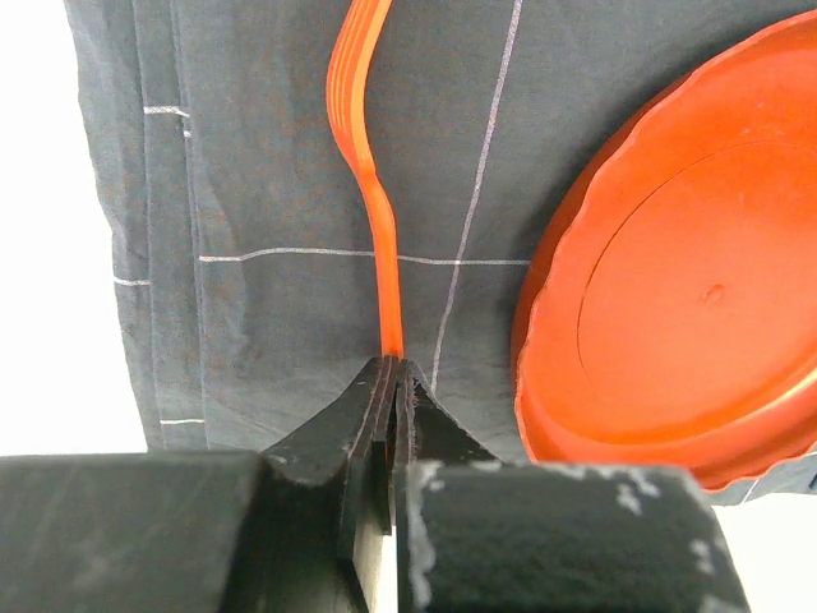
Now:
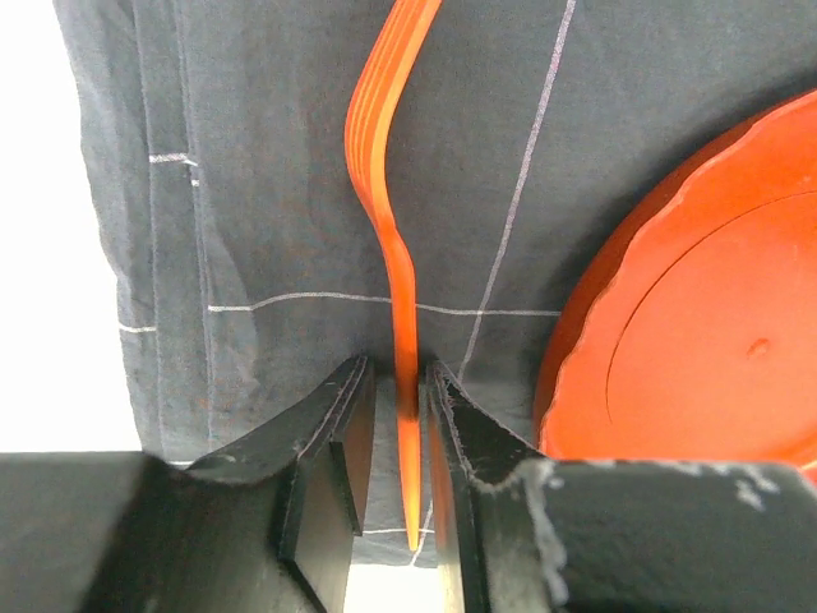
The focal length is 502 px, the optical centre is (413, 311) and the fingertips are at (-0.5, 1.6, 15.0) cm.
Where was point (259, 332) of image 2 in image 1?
[249, 285]
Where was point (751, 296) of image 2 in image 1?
[704, 244]
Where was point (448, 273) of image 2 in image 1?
[427, 224]
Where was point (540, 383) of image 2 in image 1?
[514, 334]
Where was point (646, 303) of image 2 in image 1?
[608, 253]
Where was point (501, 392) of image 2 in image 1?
[480, 342]
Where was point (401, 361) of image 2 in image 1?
[385, 316]
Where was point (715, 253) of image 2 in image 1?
[668, 204]
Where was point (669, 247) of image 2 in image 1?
[625, 197]
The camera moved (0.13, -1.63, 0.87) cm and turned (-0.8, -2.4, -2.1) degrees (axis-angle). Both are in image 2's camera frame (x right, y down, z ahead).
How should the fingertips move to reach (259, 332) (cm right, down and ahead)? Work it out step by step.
Same point in image 1: (249, 285)
Lens distortion: small
Corrected for the turn = (249, 285) rotated by (0.8, 2.4, 2.1) degrees = (273, 273)
Parallax in y = 273 - 332 = -59 px
Pixels from centre = 273 - 311 = -38 px
Depth = (focal length * move down - pixels from centre * move ahead) / parallax = (502 * (-1.63) - (-38) * 0.87) / (-59) = (-818.26 - (-33.06)) / (-59) = -785.2 / (-59) = 13.3 cm
Right of the camera = (x - centre x) * depth / focal length = (259 - 413) * 13.3 / 502 = -4.1 cm
Down from the camera = (y - centre y) * depth / focal length = (332 - 311) * 13.3 / 502 = 0.6 cm
From the fingertips = (right, down, depth) - fingertips = (-4.1, 0.6, 13.3) - (-0.5, 1.6, 15.0) = (-3.6, -1.0, -1.7) cm
Between the fingers? no
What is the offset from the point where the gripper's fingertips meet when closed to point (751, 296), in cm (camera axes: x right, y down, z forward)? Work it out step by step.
Same point in image 1: (704, 244)
Lens distortion: small
Corrected for the turn = (704, 244) rotated by (0.8, 2.4, 2.1) degrees = (736, 246)
Parallax in y = 246 - 296 = -50 px
Pixels from centre = 246 - 311 = -65 px
Depth = (focal length * move down - pixels from centre * move ahead) / parallax = (502 * (-1.63) - (-65) * 0.87) / (-50) = (-818.26 - (-56.55)) / (-50) = -761.71 / (-50) = 15.2 cm
Right of the camera ~ 10.4 cm
Down from the camera ~ -0.5 cm
From the fingertips = (right, down, depth) - fingertips = (10.4, -0.5, 15.2) - (-0.5, 1.6, 15.0) = (10.9, -2.1, 0.2) cm
Between the fingers? no
